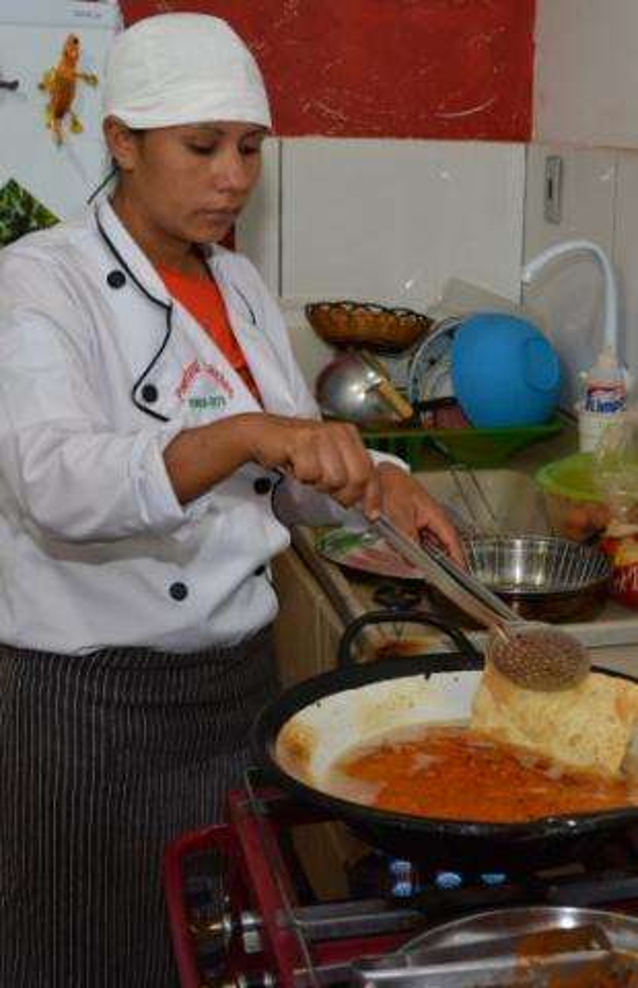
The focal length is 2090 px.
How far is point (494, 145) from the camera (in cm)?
419.5
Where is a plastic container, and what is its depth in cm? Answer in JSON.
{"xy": [459, 443], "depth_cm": 386.2}
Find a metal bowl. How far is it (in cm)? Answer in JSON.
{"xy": [542, 575], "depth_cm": 335.4}
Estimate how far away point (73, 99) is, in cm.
383.7
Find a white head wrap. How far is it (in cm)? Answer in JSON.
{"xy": [182, 75], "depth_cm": 303.1}
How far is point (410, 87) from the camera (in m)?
4.150
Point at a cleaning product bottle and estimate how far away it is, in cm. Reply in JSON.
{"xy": [601, 398], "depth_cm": 358.3}
